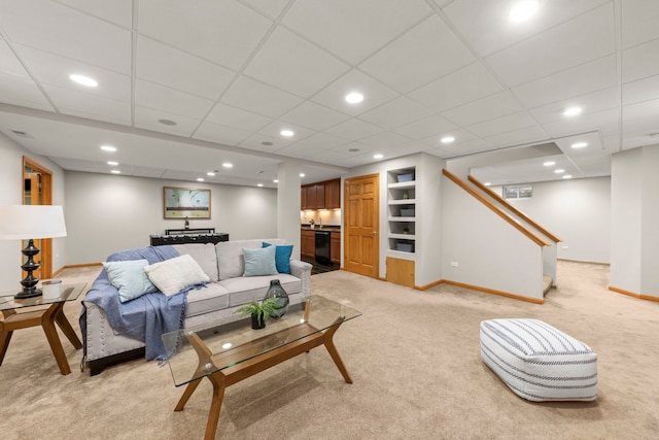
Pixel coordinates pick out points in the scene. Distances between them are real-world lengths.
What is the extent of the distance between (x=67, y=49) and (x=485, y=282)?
19.0 ft

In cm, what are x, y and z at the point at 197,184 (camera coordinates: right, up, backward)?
(-411, 109, -802)

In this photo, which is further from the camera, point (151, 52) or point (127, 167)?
point (127, 167)

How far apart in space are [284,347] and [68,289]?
7.45 feet

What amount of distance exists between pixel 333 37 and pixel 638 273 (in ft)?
19.3

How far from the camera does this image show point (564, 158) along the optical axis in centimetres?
493

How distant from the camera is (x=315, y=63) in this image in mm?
1950

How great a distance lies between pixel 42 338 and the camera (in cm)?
268

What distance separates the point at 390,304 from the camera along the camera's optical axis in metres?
3.85

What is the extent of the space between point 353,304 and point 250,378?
79.5 inches

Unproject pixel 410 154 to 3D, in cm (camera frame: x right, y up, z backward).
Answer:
(149, 122, -476)

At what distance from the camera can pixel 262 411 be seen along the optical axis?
173 centimetres

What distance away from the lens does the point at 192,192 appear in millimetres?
7930

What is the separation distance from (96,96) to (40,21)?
112 cm

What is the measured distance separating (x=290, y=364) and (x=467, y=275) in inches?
151

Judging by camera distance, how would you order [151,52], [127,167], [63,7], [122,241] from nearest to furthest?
[63,7], [151,52], [127,167], [122,241]

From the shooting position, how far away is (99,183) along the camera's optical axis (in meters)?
6.60

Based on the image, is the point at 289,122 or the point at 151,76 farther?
the point at 289,122

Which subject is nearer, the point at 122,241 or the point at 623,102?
the point at 623,102

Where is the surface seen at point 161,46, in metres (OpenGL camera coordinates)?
(-1.15, 1.18, -1.76)

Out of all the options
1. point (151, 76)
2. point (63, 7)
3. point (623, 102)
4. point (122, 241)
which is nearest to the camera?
point (63, 7)

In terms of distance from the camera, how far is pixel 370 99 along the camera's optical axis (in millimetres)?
2549

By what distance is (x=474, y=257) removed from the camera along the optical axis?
4.69 metres
